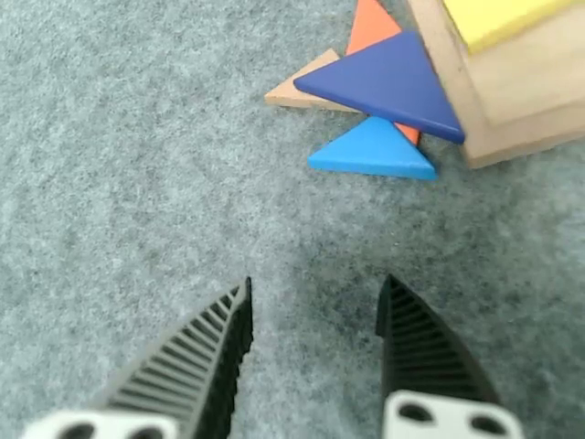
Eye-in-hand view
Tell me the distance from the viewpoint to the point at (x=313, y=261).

roughly 147 millimeters

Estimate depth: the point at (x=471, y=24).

roughly 133 millimeters

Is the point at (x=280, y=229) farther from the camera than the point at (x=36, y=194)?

nope

